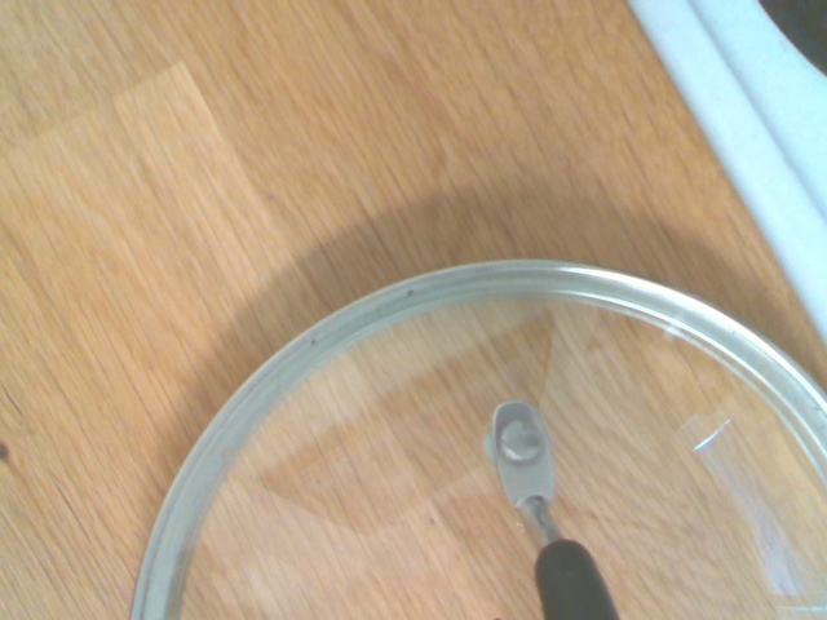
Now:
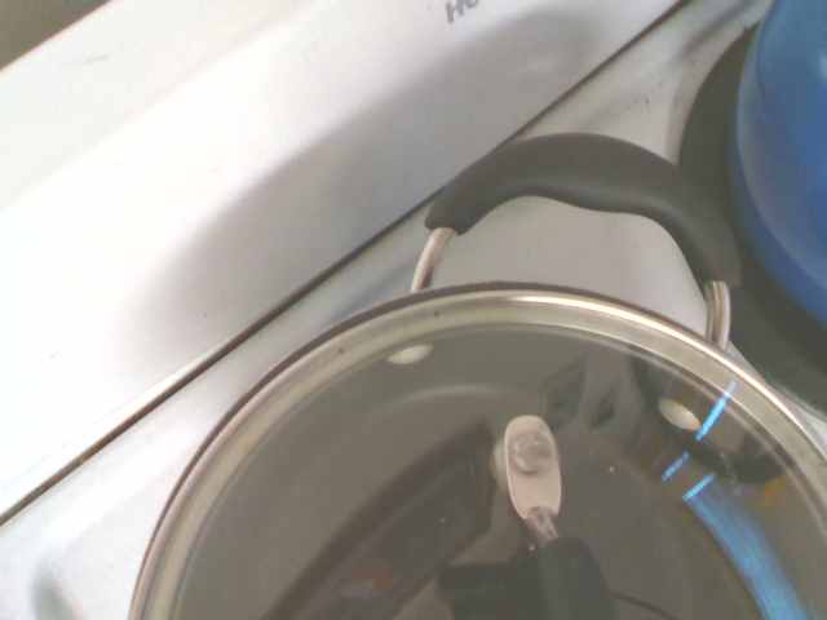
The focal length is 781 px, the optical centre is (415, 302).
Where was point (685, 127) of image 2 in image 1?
out of view
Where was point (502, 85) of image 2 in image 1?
out of view
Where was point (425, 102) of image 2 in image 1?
out of view
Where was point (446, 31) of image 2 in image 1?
out of view
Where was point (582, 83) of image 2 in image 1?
out of view
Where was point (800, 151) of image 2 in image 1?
out of view
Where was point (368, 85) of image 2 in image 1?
out of view
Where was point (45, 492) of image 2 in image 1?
out of view
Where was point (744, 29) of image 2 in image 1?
out of view
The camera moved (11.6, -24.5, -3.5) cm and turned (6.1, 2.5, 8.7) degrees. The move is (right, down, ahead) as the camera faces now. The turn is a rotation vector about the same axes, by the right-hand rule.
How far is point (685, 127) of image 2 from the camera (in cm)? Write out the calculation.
Same point in image 1: out of view, so can't triangulate
Depth by eye ≈ 29.8 cm
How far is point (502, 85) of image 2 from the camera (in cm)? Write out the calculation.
Same point in image 1: out of view, so can't triangulate
Depth by eye ≈ 25.9 cm
